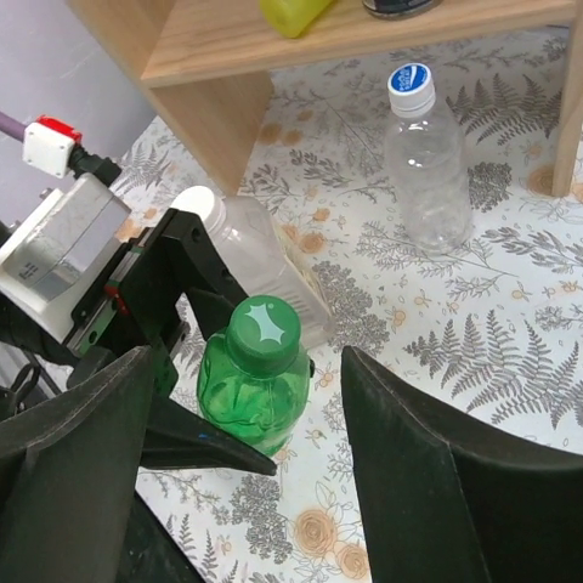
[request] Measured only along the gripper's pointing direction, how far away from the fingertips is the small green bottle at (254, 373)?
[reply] About 0.026 metres.
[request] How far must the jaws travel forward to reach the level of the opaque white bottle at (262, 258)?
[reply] Something like 0.181 metres.
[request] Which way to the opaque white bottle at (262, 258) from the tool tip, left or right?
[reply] Easy: right.
